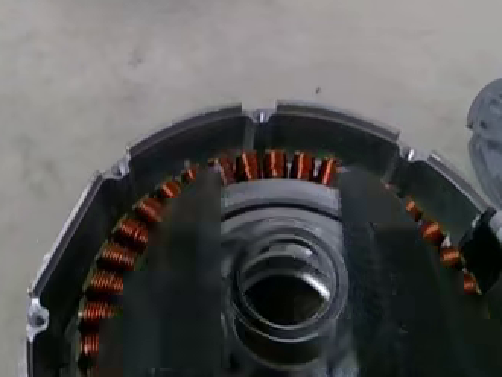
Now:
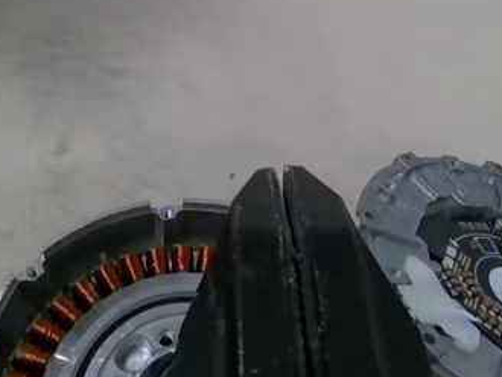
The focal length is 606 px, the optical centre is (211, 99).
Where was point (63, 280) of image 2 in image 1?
[146, 184]
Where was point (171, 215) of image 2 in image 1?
[263, 118]
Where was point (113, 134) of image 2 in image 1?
[190, 47]
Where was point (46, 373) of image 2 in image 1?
[134, 275]
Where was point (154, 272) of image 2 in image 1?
[246, 178]
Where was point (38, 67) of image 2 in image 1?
out of view
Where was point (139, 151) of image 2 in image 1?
[218, 65]
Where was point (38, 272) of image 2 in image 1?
[123, 172]
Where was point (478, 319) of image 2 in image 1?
out of view
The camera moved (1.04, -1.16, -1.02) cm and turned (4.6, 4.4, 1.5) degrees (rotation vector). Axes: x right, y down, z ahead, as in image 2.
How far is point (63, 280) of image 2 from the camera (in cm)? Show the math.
Same point in image 1: (146, 184)
Lens distortion: small
With the camera's turn undone = (146, 184) rotated by (-4.6, -4.4, -1.5) degrees = (100, 238)
Shift in y = 238 - 280 = -42 px
Pixels from centre = 238 - 99 = 139 px
Depth = (focal length * move down - pixels from centre * move ahead) / shift = (606 * (-1.16) - 139 * (-1.02)) / (-42) = (-702.96 - (-141.78)) / (-42) = -561.18 / (-42) = 13.4 cm
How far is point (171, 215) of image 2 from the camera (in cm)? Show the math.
Same point in image 1: (263, 118)
Lens distortion: small
With the camera's turn undone = (263, 118) rotated by (-4.6, -4.4, -1.5) degrees = (218, 166)
Shift in y = 166 - 215 = -49 px
Pixels from centre = 166 - 99 = 67 px
Depth = (focal length * move down - pixels from centre * move ahead) / shift = (606 * (-1.16) - 67 * (-1.02)) / (-49) = (-702.96 - (-68.34)) / (-49) = -634.62 / (-49) = 13.0 cm
